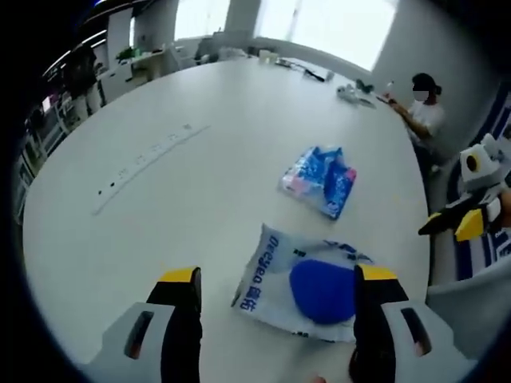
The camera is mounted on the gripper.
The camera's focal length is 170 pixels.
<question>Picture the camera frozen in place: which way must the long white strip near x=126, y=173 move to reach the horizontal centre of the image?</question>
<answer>right</answer>
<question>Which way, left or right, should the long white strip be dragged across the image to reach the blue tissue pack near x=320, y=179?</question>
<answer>right</answer>
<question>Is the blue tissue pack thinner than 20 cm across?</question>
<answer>yes</answer>
